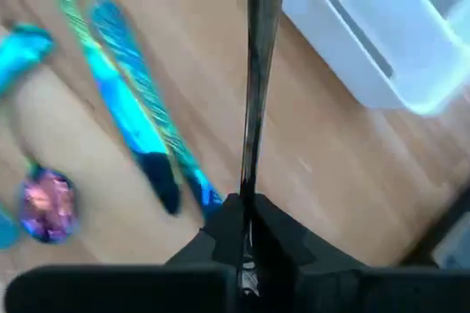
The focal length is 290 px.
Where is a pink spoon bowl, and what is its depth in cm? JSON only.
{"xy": [48, 205], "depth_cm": 15.6}
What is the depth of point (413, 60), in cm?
20.4
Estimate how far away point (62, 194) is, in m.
0.159
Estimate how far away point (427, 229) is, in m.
0.222
